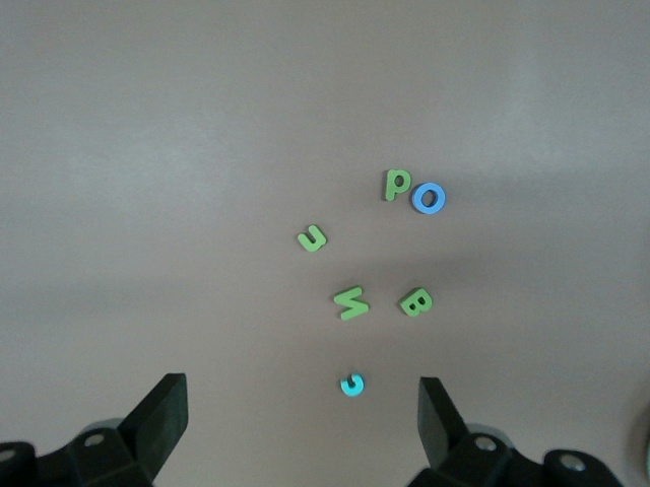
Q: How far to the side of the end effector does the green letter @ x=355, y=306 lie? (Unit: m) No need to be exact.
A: About 0.04 m to the right, I think.
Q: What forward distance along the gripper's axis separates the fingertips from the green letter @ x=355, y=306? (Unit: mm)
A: Estimated 276 mm.
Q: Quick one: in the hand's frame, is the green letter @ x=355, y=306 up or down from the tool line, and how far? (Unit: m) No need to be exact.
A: Go 0.03 m down.
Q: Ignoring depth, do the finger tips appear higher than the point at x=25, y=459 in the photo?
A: Yes.
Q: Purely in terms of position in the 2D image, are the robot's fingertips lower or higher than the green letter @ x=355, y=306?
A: In the 2D image, the robot's fingertips appear lower than the green letter @ x=355, y=306.
